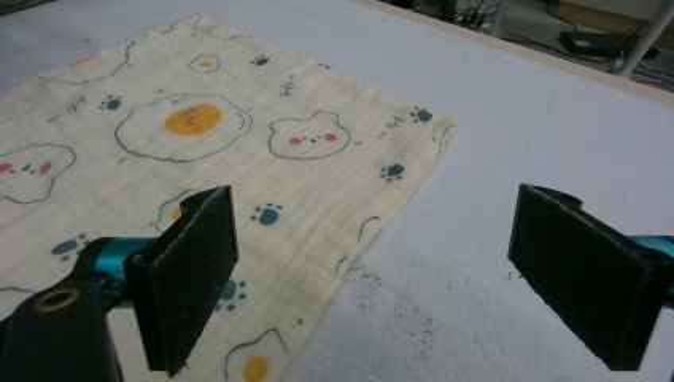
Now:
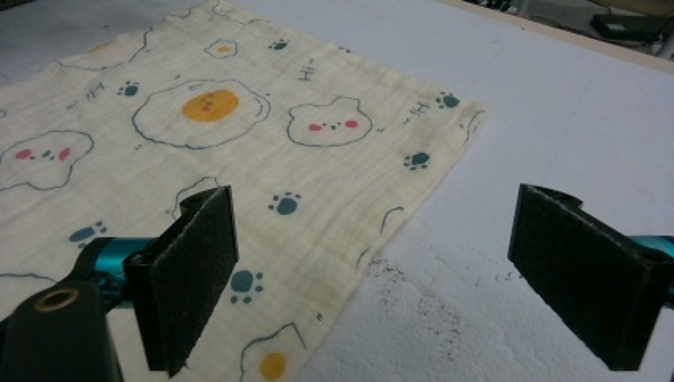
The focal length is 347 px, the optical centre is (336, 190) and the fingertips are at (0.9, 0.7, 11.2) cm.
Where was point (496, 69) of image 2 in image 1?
[467, 85]
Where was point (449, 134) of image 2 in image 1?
[422, 147]
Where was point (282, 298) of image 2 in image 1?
[264, 305]
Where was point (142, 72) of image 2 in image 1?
[124, 86]
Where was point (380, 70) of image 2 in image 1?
[358, 86]
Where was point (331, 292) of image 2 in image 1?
[311, 298]
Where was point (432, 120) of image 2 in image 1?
[406, 134]
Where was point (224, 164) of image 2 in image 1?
[207, 177]
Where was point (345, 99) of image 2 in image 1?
[324, 113]
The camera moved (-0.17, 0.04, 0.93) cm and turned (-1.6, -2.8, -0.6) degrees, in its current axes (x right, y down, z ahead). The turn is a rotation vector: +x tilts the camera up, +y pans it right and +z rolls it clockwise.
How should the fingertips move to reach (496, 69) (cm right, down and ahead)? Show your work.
Same point in image 1: (467, 85)
Lens distortion: small
Corrected for the turn = (467, 85) rotated by (1.6, 2.8, 0.6) degrees = (489, 74)
Parallax in x = 489 − 496 = -7 px, too small to triangulate
Depth ≈ 27.3 cm
Right of the camera = (x − centre x) × depth ÷ focal length = (496 − 336) × 27.3 ÷ 347 = 12.6 cm
Down from the camera = (y − centre y) × depth ÷ focal length = (69 − 190) × 27.3 ÷ 347 = -9.5 cm
Offset = (right, down, depth) − fingertips = (12.6, -9.5, 27.3) − (0.9, 0.7, 11.2) = (11.7, -10.2, 16.1) cm
Between the fingers? no
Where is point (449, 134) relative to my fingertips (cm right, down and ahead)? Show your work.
Same point in image 1: (422, 147)
Lens distortion: small
Corrected for the turn = (422, 147) rotated by (1.6, 2.8, 0.6) degrees = (441, 137)
Parallax in x = 441 − 449 = -8 px, too small to triangulate
Depth ≈ 22.1 cm
Right of the camera = (x − centre x) × depth ÷ focal length = (449 − 336) × 22.1 ÷ 347 = 7.2 cm
Down from the camera = (y − centre y) × depth ÷ focal length = (134 − 190) × 22.1 ÷ 347 = -3.6 cm
Offset = (right, down, depth) − fingertips = (7.2, -3.6, 22.1) − (0.9, 0.7, 11.2) = (6.3, -4.3, 10.9) cm
Between the fingers? no
